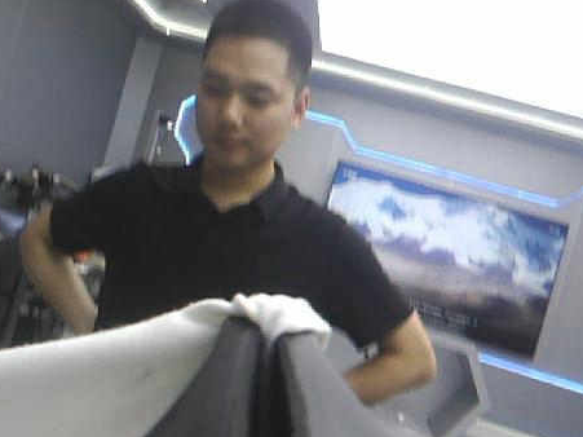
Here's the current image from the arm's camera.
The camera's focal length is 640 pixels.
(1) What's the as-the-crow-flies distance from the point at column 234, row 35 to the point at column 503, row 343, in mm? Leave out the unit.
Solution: 4736
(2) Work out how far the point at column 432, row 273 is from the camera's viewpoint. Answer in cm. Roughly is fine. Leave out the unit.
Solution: 518
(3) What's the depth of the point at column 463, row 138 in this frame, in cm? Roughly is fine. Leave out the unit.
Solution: 514
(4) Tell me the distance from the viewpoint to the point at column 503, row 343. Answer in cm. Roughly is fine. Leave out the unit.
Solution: 515
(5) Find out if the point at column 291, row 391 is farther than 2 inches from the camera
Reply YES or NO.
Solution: YES
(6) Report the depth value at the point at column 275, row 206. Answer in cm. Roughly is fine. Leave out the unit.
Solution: 108
